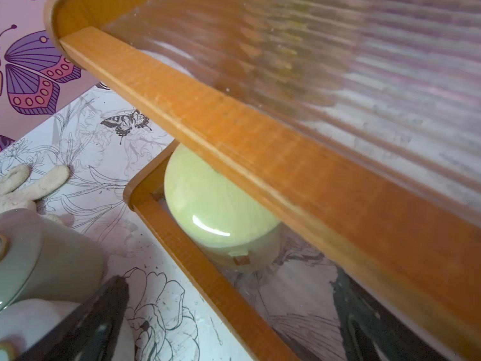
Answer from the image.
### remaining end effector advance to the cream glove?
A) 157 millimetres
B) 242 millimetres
A

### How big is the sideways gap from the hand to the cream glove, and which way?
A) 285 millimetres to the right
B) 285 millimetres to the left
B

